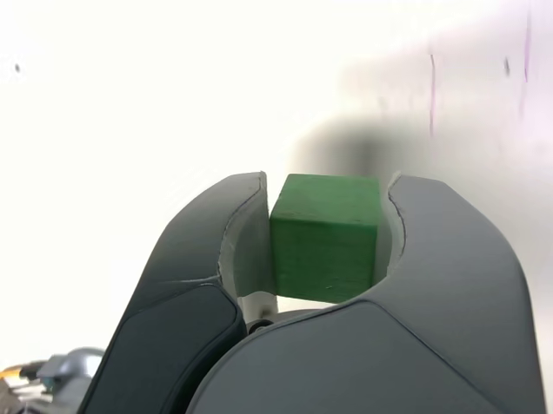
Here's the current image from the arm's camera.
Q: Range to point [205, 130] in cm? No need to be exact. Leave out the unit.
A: 28
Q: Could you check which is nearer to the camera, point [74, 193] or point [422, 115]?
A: point [422, 115]
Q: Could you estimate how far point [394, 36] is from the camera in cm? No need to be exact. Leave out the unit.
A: 24
